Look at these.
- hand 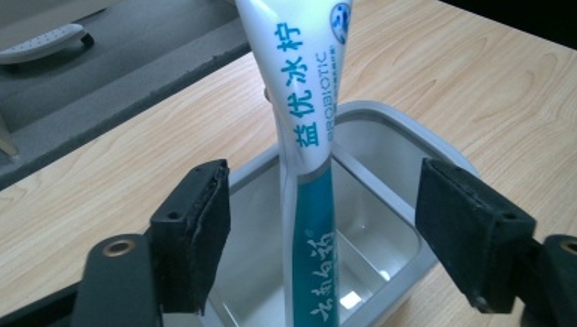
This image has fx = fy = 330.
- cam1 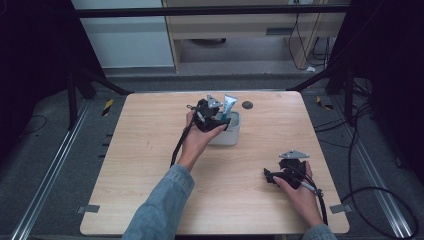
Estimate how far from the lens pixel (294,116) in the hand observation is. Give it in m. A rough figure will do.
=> approx. 0.09m
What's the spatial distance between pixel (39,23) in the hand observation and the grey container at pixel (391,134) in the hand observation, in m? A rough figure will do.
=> approx. 1.26m
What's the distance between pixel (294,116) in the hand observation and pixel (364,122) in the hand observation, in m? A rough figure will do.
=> approx. 0.08m
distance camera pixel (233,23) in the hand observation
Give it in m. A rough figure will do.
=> approx. 1.57m
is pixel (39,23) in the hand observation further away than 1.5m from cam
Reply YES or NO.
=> NO
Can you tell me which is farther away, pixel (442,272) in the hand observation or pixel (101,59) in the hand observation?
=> pixel (101,59) in the hand observation
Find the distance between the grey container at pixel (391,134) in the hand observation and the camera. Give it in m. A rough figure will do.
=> approx. 0.16m
